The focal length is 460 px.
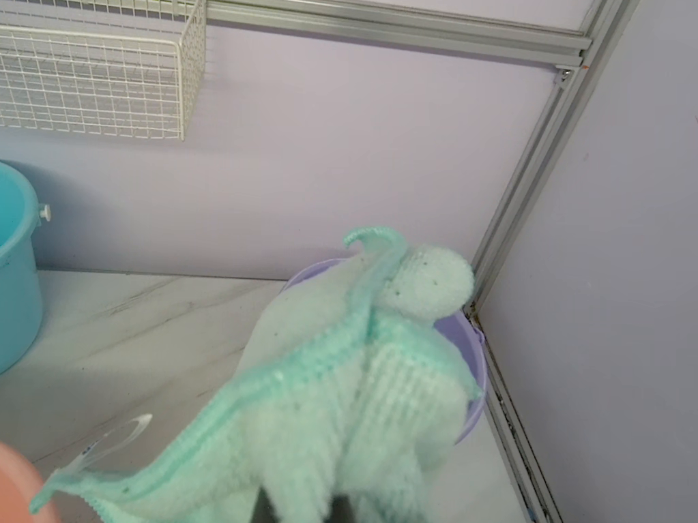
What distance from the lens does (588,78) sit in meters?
0.57

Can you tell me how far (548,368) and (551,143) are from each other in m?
0.28

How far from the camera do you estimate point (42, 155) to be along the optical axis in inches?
21.73

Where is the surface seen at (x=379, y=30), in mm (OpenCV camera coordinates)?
(31, -238, 493)

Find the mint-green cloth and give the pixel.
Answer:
(289, 422)

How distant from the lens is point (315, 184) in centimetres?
65.0

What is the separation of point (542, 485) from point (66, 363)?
63.2cm

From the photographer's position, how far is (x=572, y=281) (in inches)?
24.46

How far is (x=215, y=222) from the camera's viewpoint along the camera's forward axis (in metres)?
0.67

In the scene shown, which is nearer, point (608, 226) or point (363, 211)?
point (608, 226)

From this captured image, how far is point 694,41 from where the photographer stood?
45.8 centimetres

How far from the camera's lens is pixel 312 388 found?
0.08 metres

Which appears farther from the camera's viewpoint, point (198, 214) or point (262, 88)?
point (198, 214)

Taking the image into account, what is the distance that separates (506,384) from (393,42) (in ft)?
1.68

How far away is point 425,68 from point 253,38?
0.695 feet

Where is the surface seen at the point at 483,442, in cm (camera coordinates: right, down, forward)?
(16.6, 21.1, 62.7)

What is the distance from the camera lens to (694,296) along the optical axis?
1.528 feet
